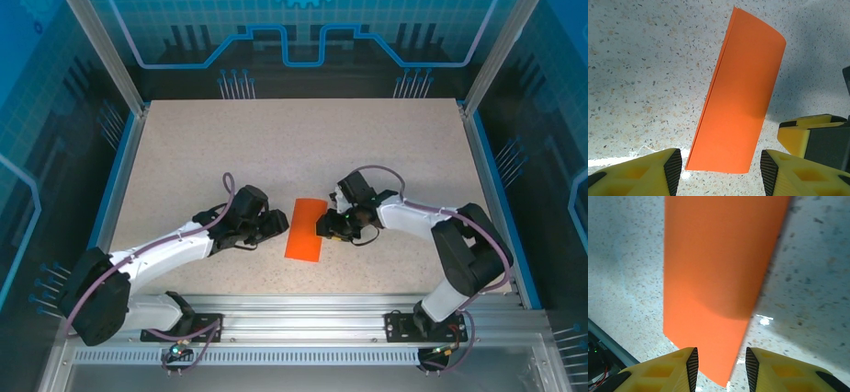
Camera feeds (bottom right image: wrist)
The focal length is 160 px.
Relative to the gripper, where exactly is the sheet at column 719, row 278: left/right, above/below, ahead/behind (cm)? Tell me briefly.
0.2 cm to the left, 3.3 cm up and 4.1 cm forward.
